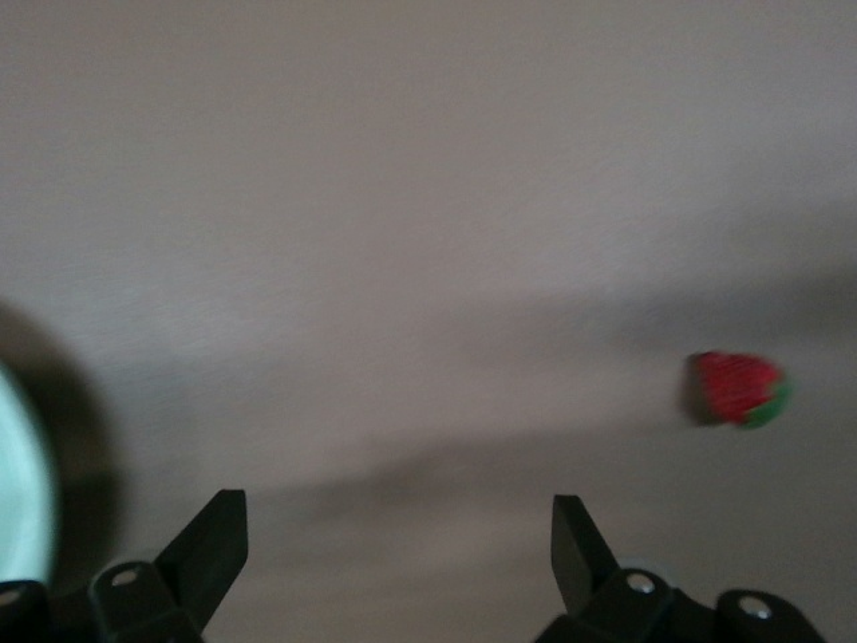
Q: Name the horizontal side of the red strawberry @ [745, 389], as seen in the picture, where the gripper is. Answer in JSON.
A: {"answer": "left"}
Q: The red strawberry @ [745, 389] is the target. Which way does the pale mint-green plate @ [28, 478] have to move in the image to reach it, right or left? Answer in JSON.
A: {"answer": "right"}
